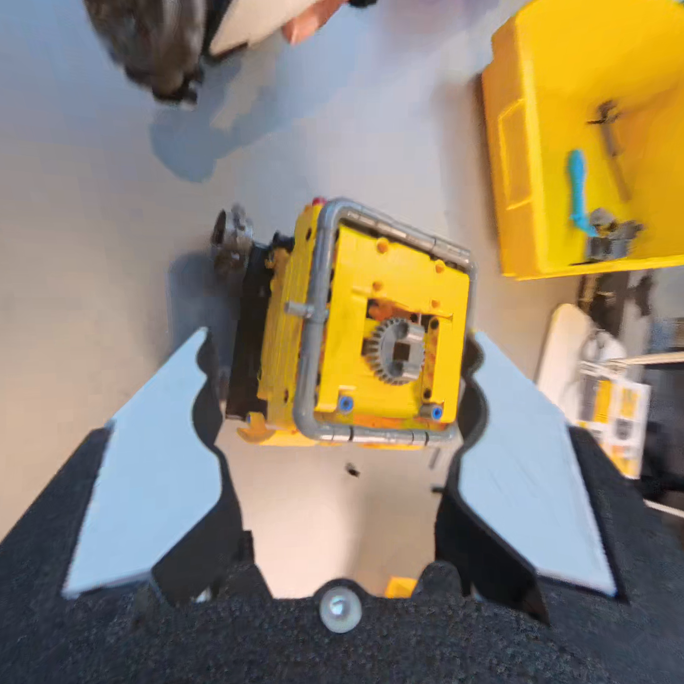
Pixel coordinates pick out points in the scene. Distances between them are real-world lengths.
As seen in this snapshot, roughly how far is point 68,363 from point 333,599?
19.7 cm

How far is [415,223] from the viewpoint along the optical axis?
0.315m

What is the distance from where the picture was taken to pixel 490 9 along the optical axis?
1.216ft

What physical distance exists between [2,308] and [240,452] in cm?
13.8

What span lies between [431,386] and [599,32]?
0.377 m

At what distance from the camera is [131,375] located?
206 mm

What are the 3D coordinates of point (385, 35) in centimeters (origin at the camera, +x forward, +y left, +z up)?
(30.6, -3.4, 23.2)

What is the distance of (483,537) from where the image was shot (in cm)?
6.4

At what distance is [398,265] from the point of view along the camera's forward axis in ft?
0.526

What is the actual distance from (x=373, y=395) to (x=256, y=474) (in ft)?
0.403

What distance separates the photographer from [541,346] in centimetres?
40.0

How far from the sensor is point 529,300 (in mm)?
391

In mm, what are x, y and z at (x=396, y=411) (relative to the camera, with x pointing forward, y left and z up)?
(164, -24, -32)

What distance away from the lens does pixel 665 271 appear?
7.069 ft

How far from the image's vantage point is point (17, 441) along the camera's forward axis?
18.0cm

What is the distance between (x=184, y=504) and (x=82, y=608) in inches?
0.77

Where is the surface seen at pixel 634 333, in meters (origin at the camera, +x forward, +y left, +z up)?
(0.508, -0.394, 0.007)
